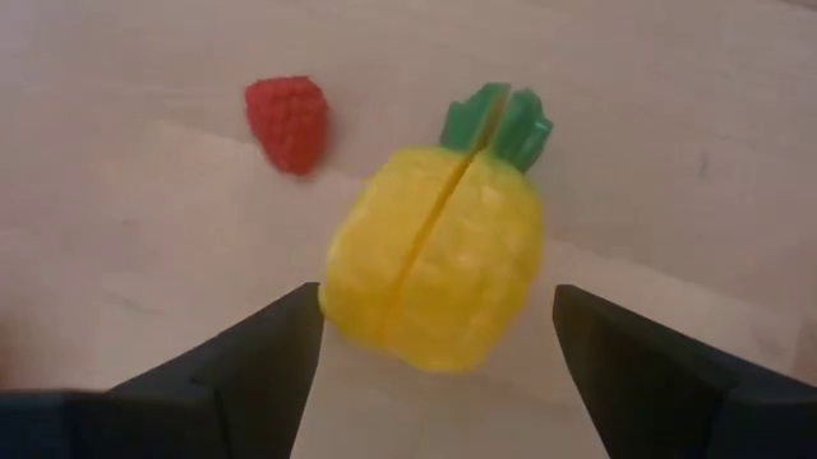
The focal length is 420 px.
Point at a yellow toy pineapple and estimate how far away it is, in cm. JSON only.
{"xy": [432, 273], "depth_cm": 8.6}
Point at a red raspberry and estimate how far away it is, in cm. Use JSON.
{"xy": [286, 124], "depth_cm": 11.6}
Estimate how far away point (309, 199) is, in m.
0.129
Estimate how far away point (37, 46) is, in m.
0.135
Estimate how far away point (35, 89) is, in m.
0.134
